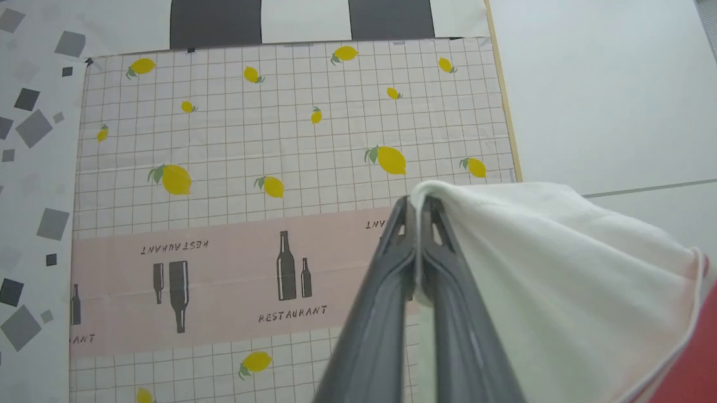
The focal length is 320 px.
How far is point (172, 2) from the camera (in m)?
0.999
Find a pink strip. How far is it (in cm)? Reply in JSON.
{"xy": [219, 286], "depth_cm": 82.8}
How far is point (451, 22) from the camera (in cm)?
110.1
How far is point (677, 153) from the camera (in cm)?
125.0
